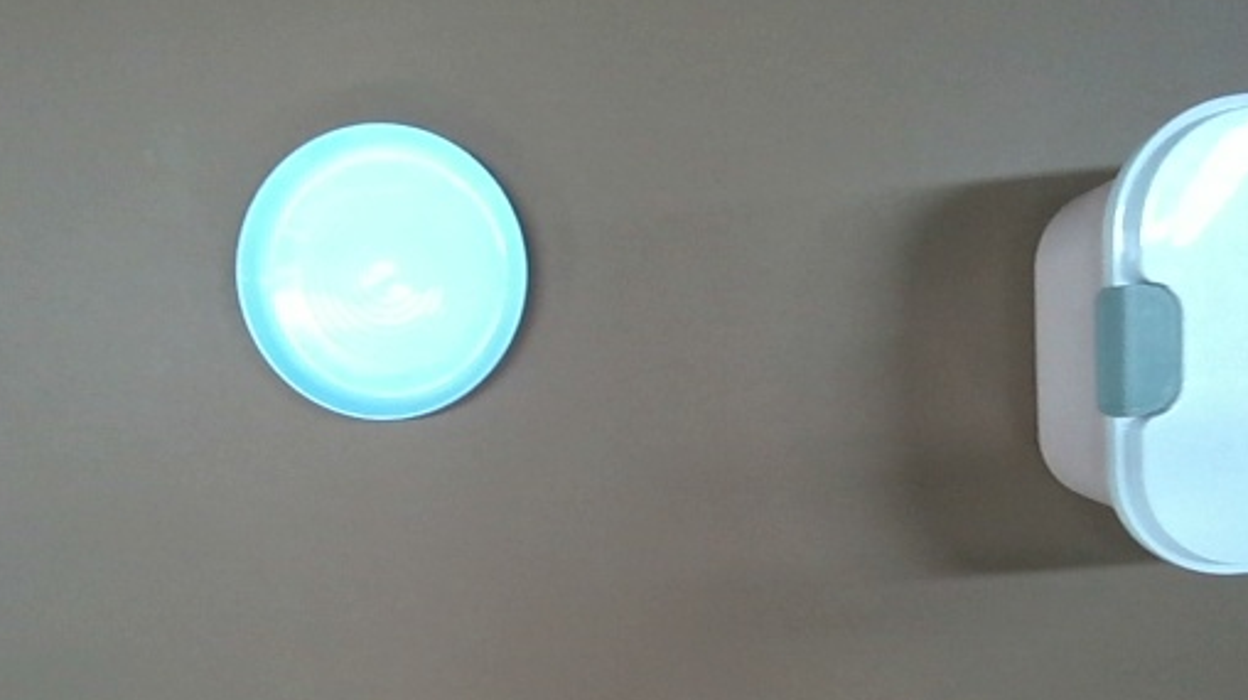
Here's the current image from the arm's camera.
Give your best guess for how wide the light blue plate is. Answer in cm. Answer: That'd be about 18.6 centimeters.
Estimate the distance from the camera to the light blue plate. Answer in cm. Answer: Roughly 61.6 centimeters from the viewpoint.
